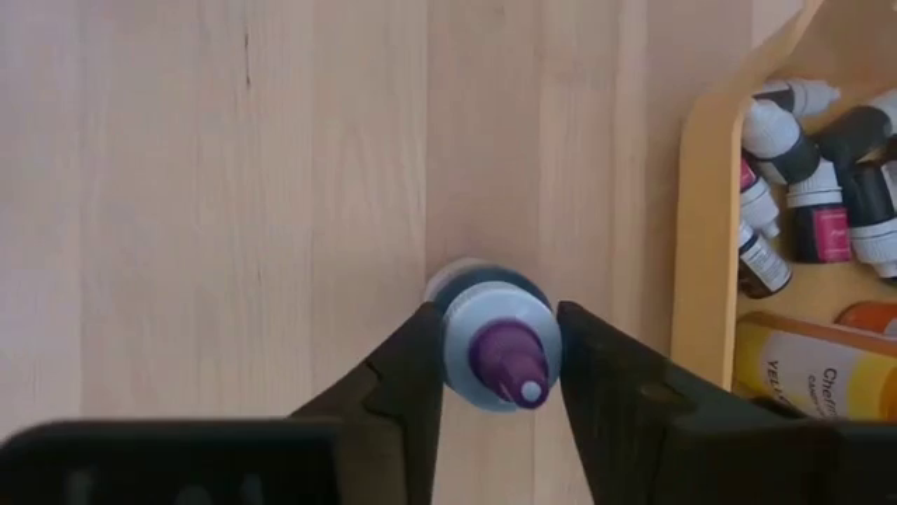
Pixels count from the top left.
Prompt: For my lab report, what is the width of the cap at column 509, row 365, in inches?
Response: I'd say 0.5 inches.

Prompt: How far away from the viewer does the bottle at column 777, row 145 sit, in inches?
Response: Around 6.7 inches.

Prompt: How far away from the viewer does the cap at column 509, row 365 sit, in inches?
Response: 3.3 inches or so.

